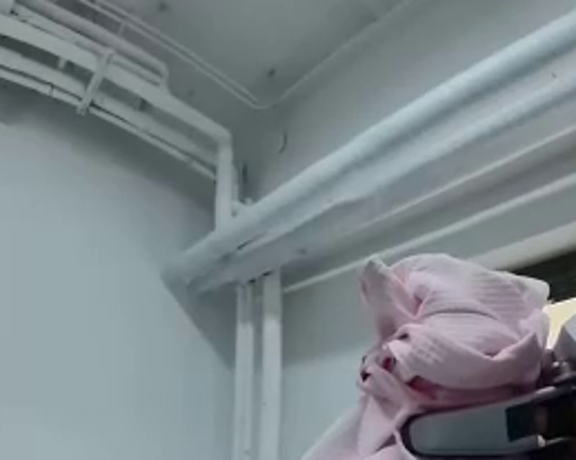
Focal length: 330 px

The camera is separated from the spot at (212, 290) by 1.89 meters.
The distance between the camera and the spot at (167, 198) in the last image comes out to 2.07 meters.
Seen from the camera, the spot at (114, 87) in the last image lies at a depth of 1.68 meters.
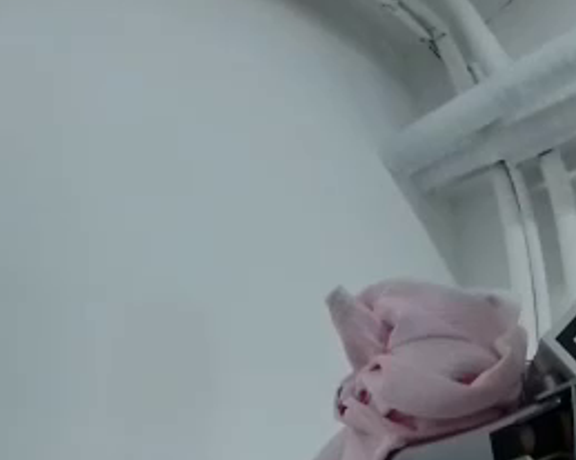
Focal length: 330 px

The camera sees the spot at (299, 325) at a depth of 0.84 meters.
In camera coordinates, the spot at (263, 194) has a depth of 0.91 meters.
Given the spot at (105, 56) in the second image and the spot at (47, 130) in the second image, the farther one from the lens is the spot at (105, 56) in the second image.
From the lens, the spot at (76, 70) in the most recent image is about 0.70 meters away.
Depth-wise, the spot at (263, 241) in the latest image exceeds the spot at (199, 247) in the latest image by 0.12 meters.
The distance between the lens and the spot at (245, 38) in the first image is 2.06 meters.
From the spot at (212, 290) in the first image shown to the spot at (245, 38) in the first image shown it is 1.57 meters.
